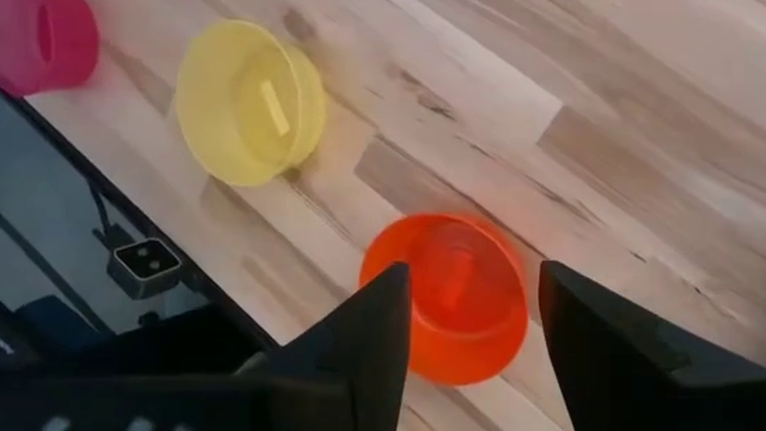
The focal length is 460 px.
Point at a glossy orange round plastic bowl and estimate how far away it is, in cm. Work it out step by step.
Pixel: (468, 292)
Edges: (408, 217), (499, 371)
Size in the image = sqrt((499 - 408)^2 + (371 - 217)^2) = 179 px
Physical size: about 12.5 cm
Depth = focal length * physical size / size in the image = 460 * 12.5 / 179 = 32.1 cm
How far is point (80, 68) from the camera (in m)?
0.441
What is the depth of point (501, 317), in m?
0.335
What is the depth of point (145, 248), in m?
0.429
